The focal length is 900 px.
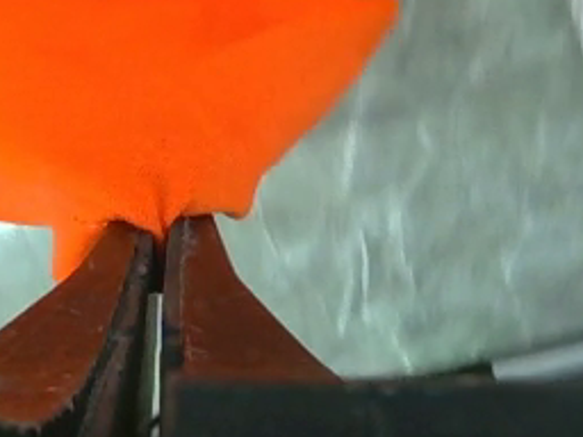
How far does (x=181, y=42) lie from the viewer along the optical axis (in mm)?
286

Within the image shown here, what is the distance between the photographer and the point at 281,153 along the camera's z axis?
0.32 m

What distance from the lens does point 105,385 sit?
7.8 cm

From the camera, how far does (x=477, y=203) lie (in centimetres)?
34.1

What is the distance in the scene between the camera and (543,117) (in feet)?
1.09

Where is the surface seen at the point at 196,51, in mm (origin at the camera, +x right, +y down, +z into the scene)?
(-31, -54, 286)

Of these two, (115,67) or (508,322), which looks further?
(508,322)

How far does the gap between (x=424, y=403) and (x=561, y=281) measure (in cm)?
33.4

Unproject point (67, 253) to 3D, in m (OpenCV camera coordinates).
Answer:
(-0.082, 0.013, 0.324)

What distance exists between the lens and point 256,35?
28.8 cm

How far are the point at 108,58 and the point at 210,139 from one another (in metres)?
0.04

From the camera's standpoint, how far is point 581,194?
34.5 cm

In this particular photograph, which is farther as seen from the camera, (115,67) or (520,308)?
(520,308)

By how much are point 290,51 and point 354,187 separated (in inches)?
2.55

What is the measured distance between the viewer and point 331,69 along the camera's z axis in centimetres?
30.1

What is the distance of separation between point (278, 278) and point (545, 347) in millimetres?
107

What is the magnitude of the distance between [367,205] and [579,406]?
0.30 m

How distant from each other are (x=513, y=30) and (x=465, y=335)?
0.12m

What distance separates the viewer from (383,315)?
350 mm

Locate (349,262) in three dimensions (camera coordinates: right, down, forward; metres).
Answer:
(0.021, 0.016, 0.342)
